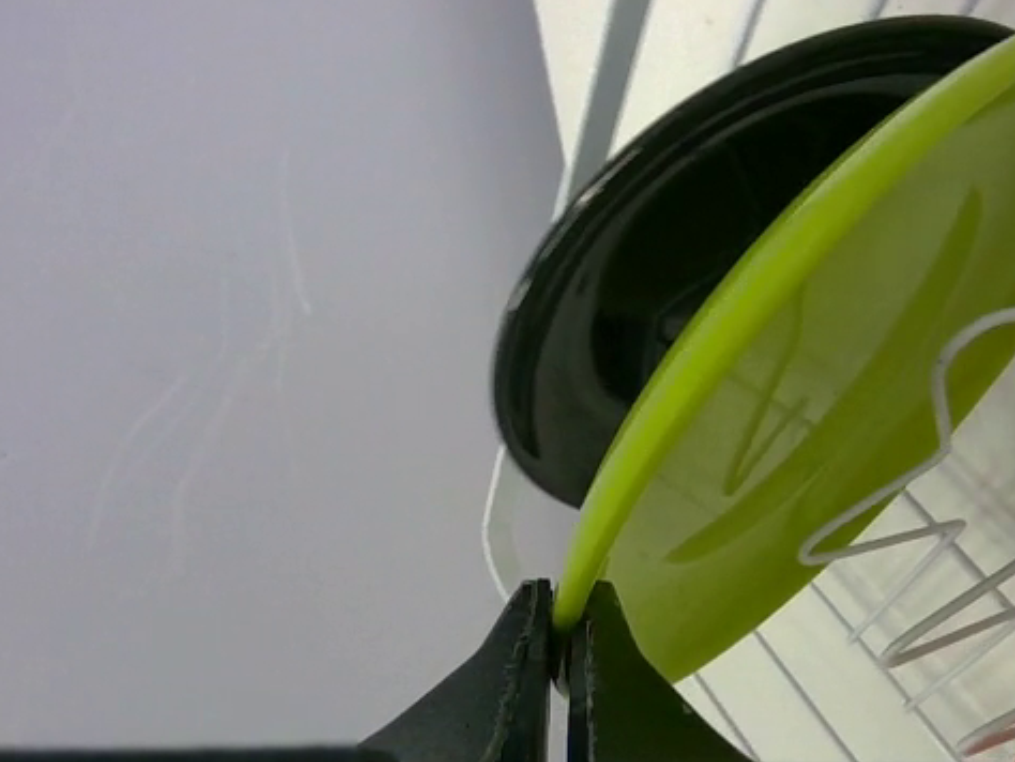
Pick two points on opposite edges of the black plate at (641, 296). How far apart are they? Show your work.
Physical size ≈ 11.1 cm
Edges: (502, 433), (877, 22)
Size in pixels = √((877 − 502)² + (433 − 22)²) = 556 px
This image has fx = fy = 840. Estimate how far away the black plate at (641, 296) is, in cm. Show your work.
Distance = focal length × physical size / size in pixels = 840 × 11.1 / 556 = 16.8 cm
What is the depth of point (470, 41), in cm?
38.8
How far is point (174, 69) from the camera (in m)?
0.324
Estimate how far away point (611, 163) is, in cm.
15.4
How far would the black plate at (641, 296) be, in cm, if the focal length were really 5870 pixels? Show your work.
Distance = focal length × physical size / size in pixels = 5870 × 11.1 / 556 = 117.2 cm
